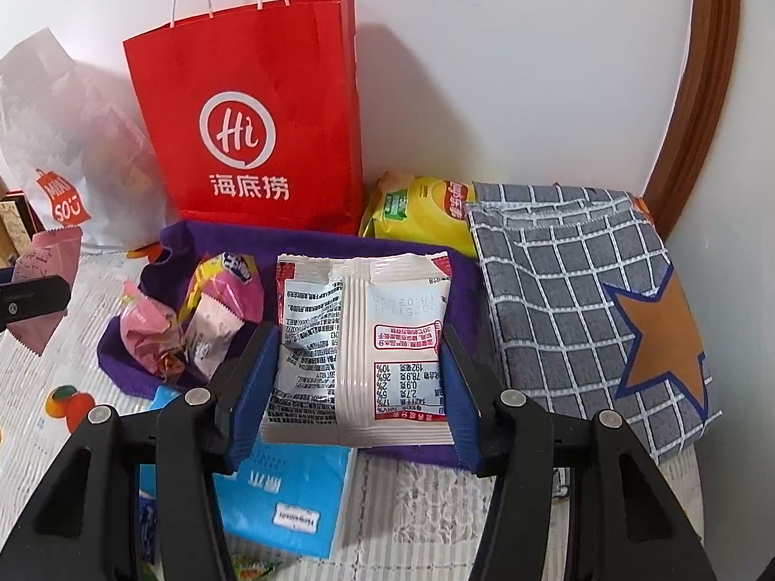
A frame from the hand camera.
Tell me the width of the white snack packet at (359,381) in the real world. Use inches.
2.0 inches
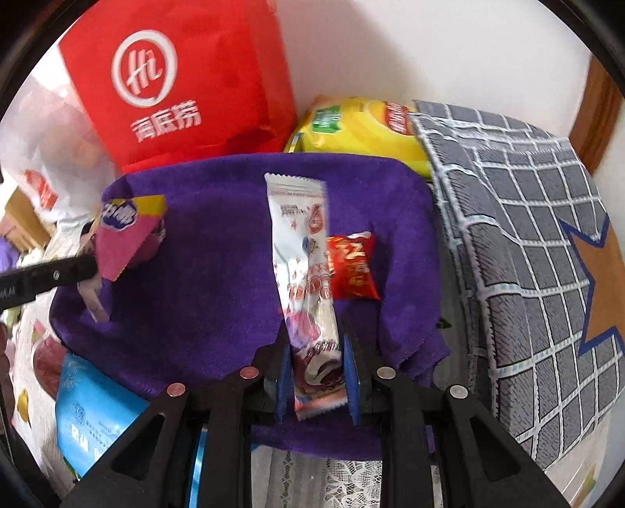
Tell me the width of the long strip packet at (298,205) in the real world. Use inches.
0.9 inches
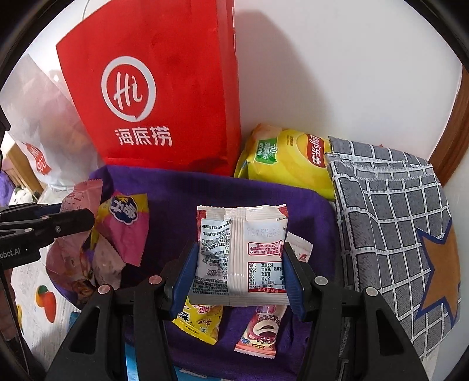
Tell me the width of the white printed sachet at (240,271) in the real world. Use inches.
2.0 inches
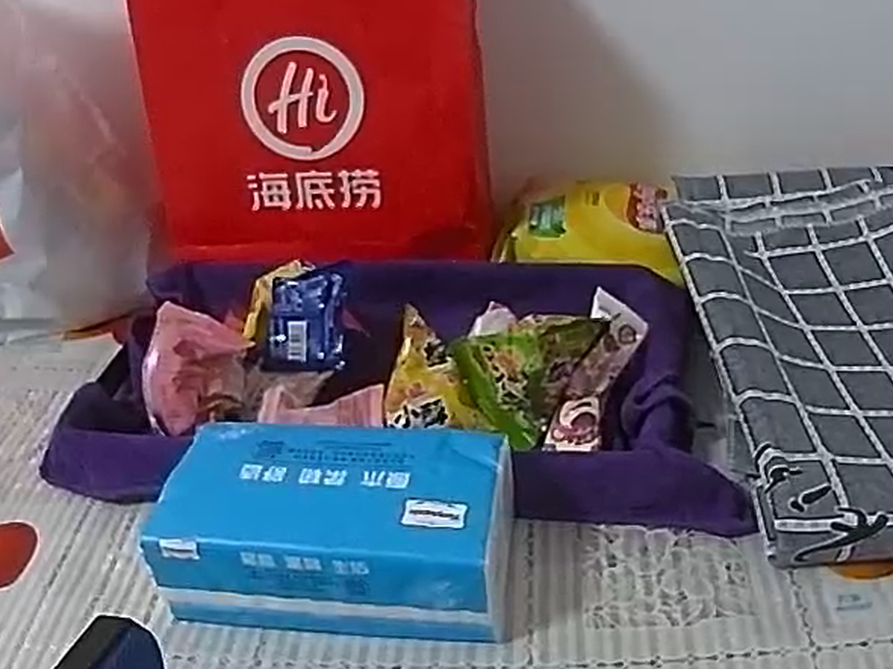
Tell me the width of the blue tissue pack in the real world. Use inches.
3.6 inches
